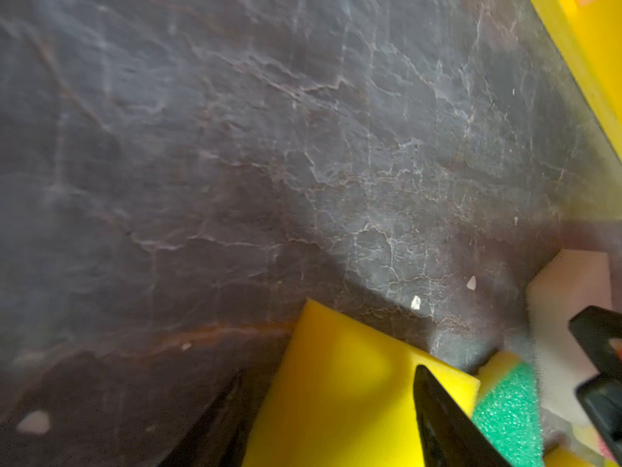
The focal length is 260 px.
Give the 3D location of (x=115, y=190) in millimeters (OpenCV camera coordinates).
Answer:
(-56, -12, 82)

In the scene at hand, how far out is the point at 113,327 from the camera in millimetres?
84

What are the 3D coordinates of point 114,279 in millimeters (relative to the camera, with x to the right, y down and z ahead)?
(-57, 13, 83)

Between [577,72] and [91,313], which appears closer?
[91,313]

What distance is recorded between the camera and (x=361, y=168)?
11.6 centimetres

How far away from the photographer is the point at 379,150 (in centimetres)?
12.0

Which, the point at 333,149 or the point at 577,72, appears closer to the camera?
the point at 333,149

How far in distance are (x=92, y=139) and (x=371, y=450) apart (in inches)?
4.91

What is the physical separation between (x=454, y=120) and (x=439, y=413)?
0.134 m

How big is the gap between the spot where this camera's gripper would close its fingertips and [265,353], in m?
0.027

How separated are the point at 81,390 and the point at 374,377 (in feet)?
0.289

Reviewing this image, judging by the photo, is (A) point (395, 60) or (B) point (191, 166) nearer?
(B) point (191, 166)

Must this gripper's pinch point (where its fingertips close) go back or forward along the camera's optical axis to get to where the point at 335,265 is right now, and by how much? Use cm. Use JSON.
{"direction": "forward", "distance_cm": 1.9}

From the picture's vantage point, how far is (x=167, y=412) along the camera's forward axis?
0.298 feet

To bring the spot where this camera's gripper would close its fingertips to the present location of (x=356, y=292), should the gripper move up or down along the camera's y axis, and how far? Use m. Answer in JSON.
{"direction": "up", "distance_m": 0.025}

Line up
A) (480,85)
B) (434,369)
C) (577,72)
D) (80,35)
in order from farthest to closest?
(577,72) → (480,85) → (434,369) → (80,35)

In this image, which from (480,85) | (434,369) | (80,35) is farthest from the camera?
(480,85)

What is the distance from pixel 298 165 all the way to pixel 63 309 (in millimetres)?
82

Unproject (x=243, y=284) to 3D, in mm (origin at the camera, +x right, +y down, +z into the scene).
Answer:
(-24, 17, 98)

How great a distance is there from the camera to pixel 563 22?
16.7cm

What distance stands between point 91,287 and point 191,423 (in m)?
0.053

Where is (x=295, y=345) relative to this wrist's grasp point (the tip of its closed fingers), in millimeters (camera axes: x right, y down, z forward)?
(-13, -10, 8)

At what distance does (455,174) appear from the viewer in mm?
142

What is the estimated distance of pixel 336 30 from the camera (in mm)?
107

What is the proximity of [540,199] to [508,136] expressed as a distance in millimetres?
61

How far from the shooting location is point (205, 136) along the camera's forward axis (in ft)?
0.296

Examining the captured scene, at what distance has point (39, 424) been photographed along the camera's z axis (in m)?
0.078
